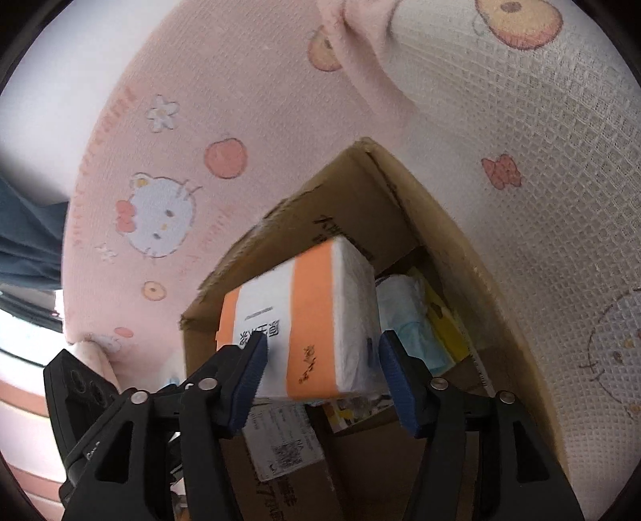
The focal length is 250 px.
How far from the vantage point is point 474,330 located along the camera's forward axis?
0.123m

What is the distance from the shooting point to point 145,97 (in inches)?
8.21

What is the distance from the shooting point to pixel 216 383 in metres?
0.074

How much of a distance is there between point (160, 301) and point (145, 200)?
0.901 feet

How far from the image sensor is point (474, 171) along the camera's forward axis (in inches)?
7.92

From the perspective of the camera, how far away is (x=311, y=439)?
0.227 meters

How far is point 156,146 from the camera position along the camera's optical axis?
26.8 centimetres

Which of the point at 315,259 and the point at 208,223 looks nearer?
the point at 315,259

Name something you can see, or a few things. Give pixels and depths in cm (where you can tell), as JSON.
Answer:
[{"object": "printed label", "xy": [280, 445], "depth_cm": 20.3}, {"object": "box wall", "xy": [400, 209]}, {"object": "wipes", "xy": [404, 320], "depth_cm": 20.4}]

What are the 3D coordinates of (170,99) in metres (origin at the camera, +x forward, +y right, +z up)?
(0.227, -0.206, 0.232)

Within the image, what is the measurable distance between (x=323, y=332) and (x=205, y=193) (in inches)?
13.34

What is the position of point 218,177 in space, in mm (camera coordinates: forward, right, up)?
(336, -158, 142)

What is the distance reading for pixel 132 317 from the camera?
1.696 ft

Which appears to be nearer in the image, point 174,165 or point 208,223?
point 174,165

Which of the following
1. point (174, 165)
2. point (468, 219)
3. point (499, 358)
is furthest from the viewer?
point (174, 165)

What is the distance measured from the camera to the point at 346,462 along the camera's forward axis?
242mm

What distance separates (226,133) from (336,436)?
431 millimetres

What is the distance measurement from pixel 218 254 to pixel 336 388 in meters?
0.397
